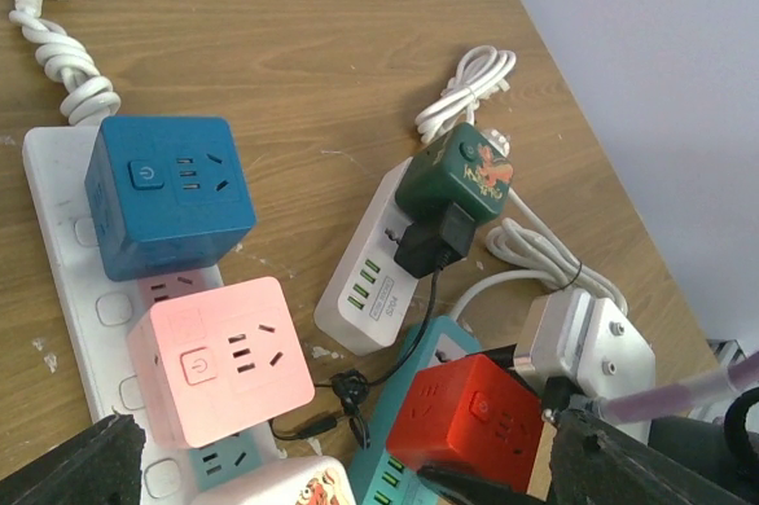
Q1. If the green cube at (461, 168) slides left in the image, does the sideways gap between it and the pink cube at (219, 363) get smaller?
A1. Yes.

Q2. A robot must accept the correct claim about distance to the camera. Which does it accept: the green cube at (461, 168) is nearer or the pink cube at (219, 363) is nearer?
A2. The pink cube is nearer.

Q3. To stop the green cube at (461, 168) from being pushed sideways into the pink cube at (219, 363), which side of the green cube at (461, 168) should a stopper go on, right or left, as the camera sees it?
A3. Left.

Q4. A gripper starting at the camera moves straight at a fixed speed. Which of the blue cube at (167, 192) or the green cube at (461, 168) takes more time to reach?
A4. The green cube.

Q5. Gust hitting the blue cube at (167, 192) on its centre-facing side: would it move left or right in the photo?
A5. Left.

